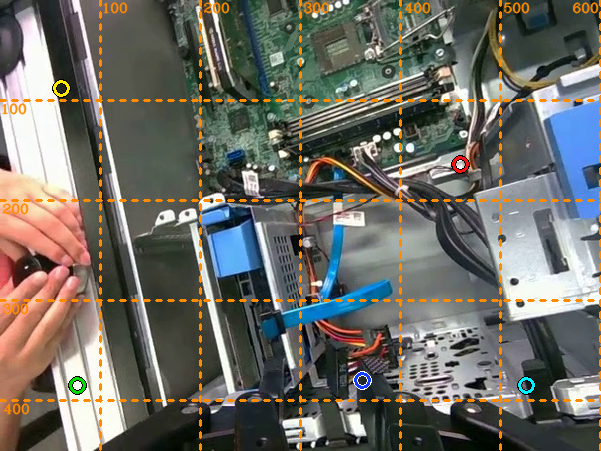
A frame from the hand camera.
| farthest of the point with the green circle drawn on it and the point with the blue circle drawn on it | The point with the green circle drawn on it |
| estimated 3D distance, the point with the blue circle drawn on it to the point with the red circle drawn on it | 23.3 centimetres |
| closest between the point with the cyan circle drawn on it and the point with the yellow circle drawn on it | The point with the cyan circle drawn on it |
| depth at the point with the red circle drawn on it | 31.3 centimetres |
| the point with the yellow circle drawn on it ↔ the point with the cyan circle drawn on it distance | 30.3 centimetres |
